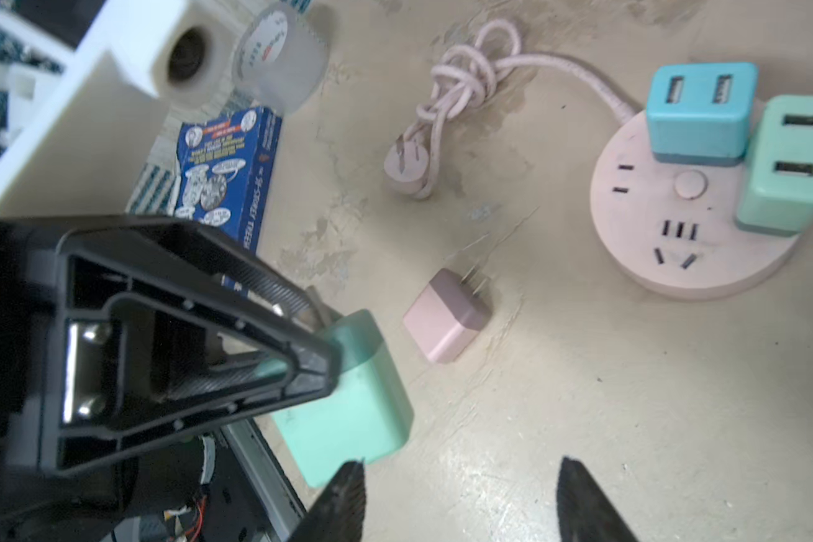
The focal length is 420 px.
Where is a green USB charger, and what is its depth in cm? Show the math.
Pixel: (354, 425)
Edge pixels: (278, 428), (397, 370)
Size in pixels = √((397 - 278)² + (428 - 370)²) = 132 px
Physical size ≈ 4.4 cm
Depth = focal length · physical size / size in pixels = 420 · 4.4 / 132 = 14.0 cm
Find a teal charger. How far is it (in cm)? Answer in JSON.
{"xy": [793, 156], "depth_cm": 15.6}
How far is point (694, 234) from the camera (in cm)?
20.6
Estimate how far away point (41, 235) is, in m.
0.115
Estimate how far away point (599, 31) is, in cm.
29.6
